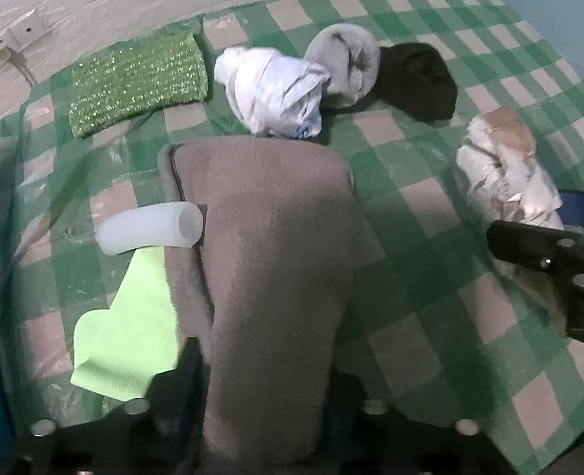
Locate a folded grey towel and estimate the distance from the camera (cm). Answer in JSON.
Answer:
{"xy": [271, 246], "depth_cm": 11.0}

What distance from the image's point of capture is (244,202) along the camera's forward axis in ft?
0.42

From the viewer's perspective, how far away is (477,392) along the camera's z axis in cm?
13.3

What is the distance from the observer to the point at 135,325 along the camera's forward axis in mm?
145

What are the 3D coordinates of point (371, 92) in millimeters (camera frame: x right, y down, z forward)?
(62, -108, 218)

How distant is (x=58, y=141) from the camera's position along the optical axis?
0.598ft

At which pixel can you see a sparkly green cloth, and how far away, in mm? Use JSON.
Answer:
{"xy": [138, 79], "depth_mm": 196}

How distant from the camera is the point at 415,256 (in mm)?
172

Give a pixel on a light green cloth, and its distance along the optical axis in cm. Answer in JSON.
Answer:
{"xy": [130, 329], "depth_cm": 14.3}

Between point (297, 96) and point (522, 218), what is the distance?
12.5 centimetres

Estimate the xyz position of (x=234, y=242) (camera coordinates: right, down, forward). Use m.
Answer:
(-0.021, 0.002, 0.114)

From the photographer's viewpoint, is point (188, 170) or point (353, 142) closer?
point (188, 170)

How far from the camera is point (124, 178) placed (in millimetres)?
179

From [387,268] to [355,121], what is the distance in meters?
0.10

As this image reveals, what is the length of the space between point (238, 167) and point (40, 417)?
174 millimetres

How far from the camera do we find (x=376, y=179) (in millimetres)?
193

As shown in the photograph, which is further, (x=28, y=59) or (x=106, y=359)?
(x=28, y=59)

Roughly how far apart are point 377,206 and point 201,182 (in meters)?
0.10

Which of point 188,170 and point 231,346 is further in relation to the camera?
point 188,170

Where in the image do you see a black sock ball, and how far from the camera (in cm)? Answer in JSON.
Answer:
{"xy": [417, 79], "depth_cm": 17.5}

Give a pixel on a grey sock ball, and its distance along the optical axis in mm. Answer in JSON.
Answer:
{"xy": [347, 58], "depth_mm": 168}

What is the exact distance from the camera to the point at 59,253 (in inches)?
5.98

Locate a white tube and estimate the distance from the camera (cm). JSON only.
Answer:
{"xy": [151, 235], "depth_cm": 13.7}
